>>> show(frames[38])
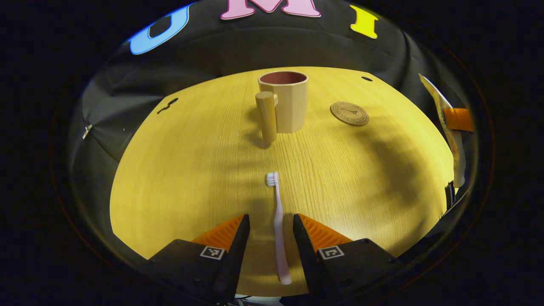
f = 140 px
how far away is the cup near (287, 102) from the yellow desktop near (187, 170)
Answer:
about 0.209 m
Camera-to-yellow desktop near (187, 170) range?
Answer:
about 0.207 m
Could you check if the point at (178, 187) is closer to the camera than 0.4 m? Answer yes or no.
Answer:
yes
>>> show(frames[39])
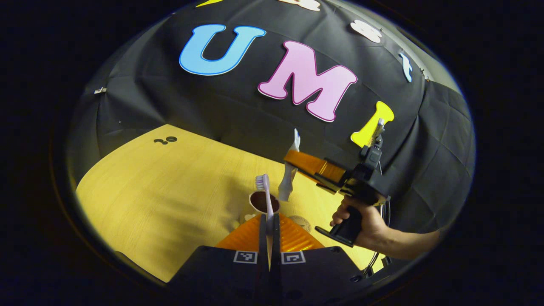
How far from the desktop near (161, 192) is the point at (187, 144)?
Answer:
about 0.307 m
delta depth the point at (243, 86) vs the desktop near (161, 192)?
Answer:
about 0.160 m
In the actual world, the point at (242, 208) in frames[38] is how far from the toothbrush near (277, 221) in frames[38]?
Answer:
about 0.050 m
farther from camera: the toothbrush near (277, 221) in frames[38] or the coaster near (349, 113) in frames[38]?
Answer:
the coaster
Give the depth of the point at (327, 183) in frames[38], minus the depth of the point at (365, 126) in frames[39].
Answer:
-0.367 m
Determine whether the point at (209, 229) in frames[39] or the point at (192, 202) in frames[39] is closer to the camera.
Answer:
the point at (209, 229) in frames[39]
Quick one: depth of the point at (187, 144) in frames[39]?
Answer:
about 0.518 m
